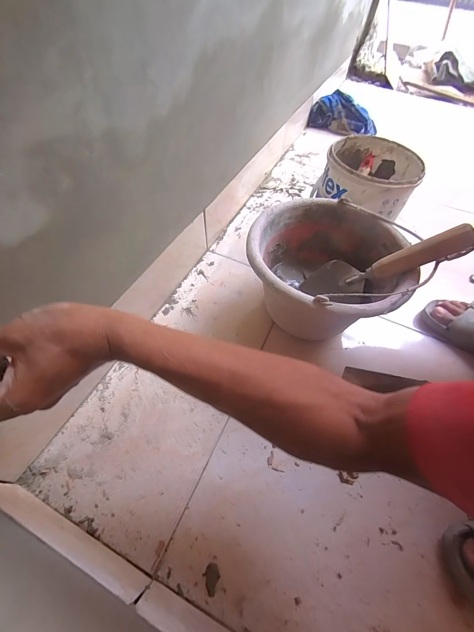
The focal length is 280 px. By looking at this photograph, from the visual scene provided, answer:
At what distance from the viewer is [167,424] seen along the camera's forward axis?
40.0cm

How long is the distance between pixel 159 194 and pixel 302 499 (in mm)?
471

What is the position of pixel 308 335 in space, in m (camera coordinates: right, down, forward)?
(0.130, 0.036, 0.503)

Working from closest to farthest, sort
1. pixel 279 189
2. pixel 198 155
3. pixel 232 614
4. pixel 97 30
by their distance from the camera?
pixel 97 30 < pixel 232 614 < pixel 198 155 < pixel 279 189

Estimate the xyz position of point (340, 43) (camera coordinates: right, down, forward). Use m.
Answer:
(0.368, -0.970, 0.982)

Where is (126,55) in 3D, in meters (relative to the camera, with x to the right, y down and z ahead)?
(-0.109, -0.258, 0.273)

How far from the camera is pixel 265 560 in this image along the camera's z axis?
326 mm

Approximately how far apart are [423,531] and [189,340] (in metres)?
0.39

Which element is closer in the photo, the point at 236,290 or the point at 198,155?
the point at 198,155

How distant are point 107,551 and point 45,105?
45.3cm

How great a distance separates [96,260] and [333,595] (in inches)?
18.75

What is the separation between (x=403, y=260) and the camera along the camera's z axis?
38.9 centimetres

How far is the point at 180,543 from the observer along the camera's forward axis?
1.078 ft

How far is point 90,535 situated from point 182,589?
12.2 cm

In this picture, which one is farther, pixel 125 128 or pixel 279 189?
pixel 279 189

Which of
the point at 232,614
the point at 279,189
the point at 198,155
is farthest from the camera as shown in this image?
the point at 279,189

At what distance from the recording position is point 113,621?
202 mm

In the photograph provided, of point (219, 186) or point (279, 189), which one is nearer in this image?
point (219, 186)

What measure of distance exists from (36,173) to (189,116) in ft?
0.84

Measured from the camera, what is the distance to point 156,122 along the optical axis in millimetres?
344

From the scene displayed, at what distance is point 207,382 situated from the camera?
0.22m

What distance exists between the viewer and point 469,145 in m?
1.34

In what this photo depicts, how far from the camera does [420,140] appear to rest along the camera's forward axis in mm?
1409
